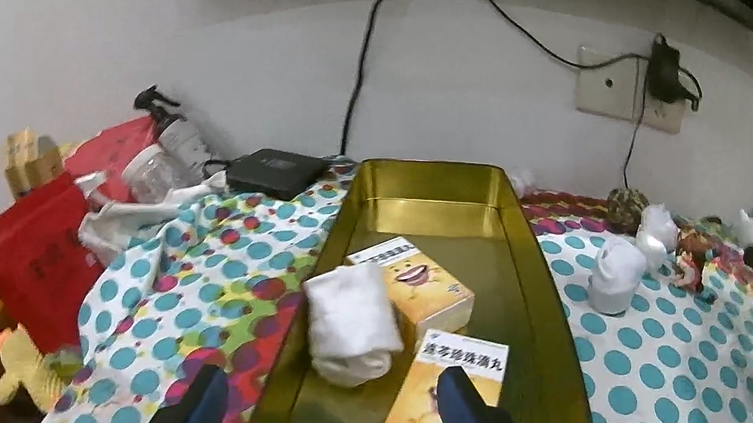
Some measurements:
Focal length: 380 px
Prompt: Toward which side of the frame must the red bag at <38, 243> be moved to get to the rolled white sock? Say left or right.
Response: Right.

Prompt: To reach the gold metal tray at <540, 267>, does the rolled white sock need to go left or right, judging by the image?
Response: Right.

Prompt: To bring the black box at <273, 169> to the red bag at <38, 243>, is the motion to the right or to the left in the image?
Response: Left.

